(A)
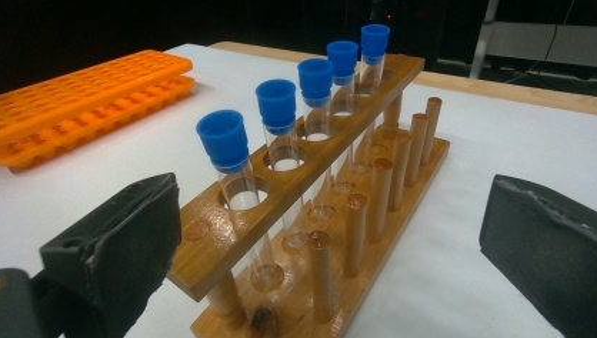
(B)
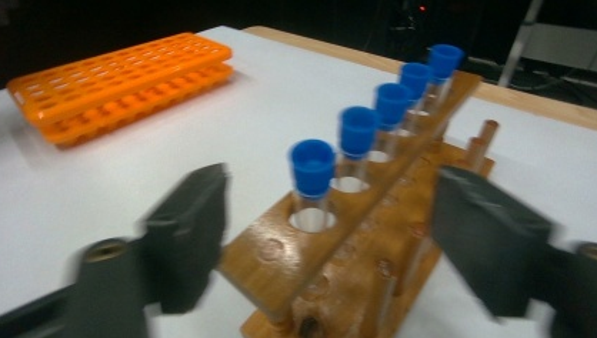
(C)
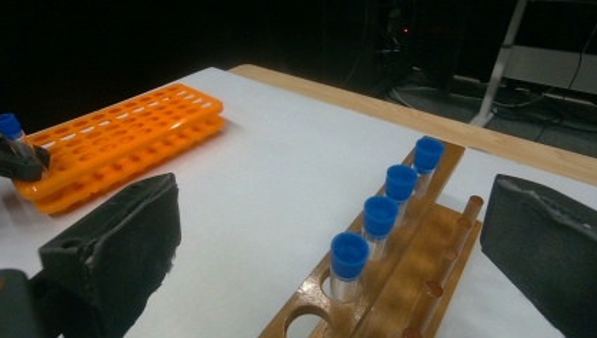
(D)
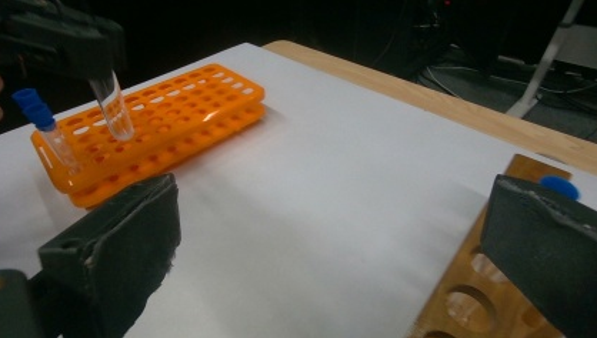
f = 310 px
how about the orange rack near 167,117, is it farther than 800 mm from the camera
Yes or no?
no

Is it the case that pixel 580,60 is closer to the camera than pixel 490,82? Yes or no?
yes

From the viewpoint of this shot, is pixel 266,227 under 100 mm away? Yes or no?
no

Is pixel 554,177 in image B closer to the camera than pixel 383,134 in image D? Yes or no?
yes

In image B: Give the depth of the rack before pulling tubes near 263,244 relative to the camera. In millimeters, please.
129

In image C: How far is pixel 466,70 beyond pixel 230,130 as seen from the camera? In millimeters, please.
1518

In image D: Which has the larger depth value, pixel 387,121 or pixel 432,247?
pixel 387,121

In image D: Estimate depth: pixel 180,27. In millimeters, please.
1130

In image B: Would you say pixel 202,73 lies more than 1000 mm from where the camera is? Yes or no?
no

